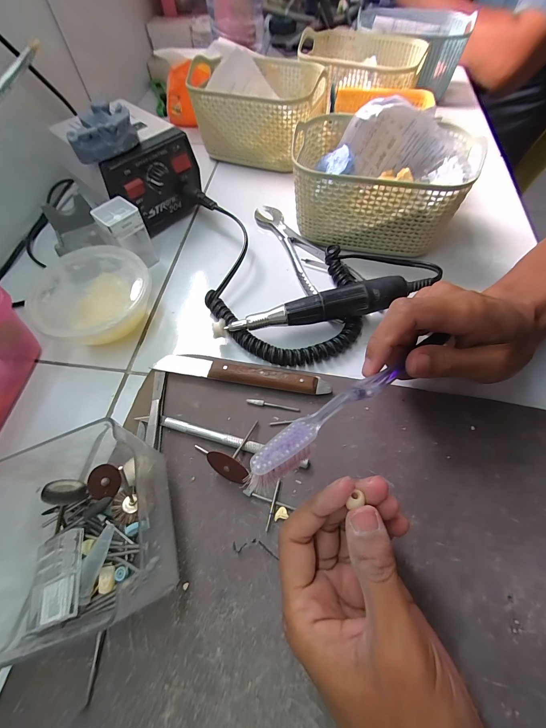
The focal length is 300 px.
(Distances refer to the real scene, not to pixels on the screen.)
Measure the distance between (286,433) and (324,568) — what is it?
0.283 feet

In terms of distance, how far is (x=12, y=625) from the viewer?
0.161 meters

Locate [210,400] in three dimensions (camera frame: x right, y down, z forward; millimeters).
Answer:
(-52, 31, 255)

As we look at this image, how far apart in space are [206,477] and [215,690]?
0.115 metres

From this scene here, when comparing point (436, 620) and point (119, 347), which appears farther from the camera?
point (119, 347)

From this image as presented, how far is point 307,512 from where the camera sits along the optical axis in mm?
155

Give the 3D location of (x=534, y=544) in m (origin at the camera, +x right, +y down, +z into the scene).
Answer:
(0.170, 0.118, 0.193)

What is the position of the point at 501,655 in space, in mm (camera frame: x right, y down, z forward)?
(129, 165, 167)

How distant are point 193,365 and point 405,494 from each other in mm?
193

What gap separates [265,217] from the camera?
0.372 meters

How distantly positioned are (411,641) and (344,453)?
0.117m

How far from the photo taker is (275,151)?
0.397 meters

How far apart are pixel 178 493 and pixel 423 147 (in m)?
0.407

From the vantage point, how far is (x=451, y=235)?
0.333 meters

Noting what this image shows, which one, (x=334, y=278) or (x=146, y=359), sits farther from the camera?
(x=334, y=278)

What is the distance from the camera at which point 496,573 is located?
0.613ft

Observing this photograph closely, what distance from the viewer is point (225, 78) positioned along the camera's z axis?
0.392 metres

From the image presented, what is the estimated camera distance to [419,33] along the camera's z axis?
0.438 m

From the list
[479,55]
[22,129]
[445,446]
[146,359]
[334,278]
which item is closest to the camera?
[445,446]

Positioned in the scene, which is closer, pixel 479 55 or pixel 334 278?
pixel 334 278

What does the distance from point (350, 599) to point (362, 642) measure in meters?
0.027

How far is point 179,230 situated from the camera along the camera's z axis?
0.368m

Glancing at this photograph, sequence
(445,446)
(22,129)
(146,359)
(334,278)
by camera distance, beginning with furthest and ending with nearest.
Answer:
(22,129), (334,278), (146,359), (445,446)
